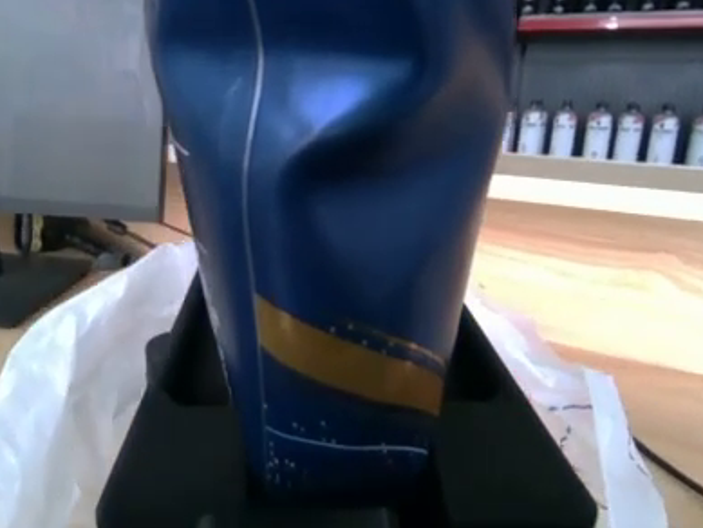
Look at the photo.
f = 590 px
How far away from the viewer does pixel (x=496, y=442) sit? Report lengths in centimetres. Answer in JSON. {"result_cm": 7.8}
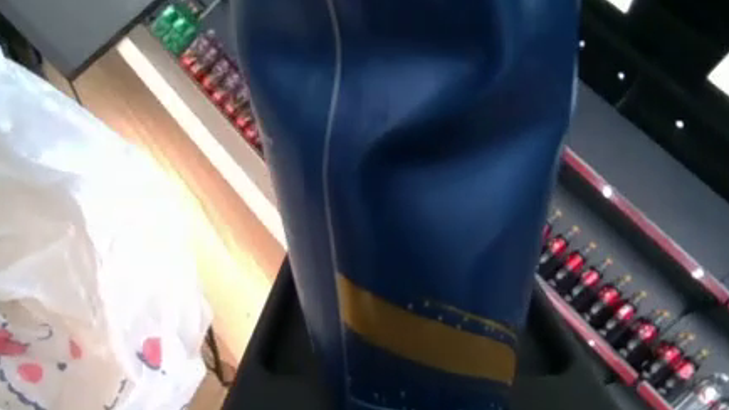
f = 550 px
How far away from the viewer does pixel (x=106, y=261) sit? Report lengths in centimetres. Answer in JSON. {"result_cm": 38.2}
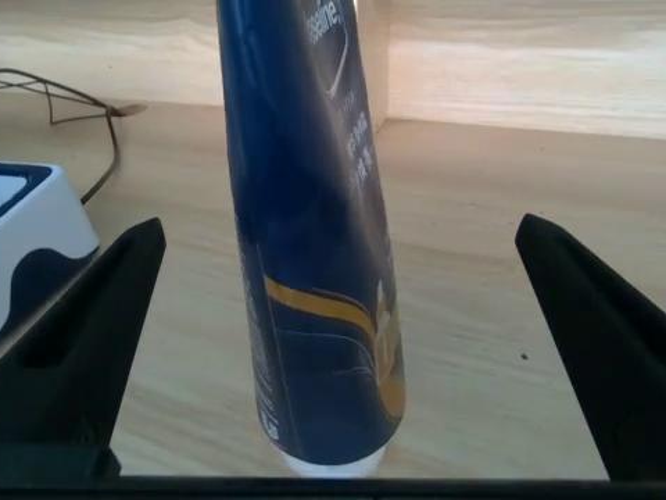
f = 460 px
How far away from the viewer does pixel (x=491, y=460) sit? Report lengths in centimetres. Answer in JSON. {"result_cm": 19.4}
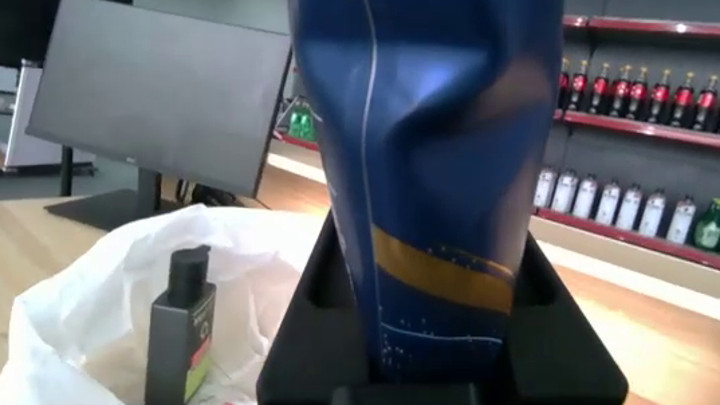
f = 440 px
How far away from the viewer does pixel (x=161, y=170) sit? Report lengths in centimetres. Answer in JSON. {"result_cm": 78.8}
